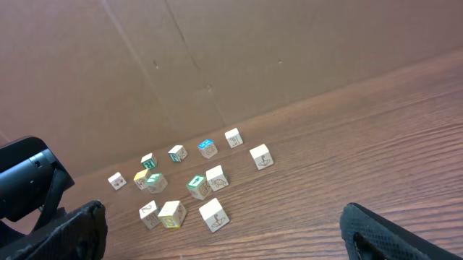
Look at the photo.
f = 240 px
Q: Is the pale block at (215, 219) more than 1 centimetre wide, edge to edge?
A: Yep.
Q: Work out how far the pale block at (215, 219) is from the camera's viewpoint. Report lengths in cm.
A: 33.3 centimetres.
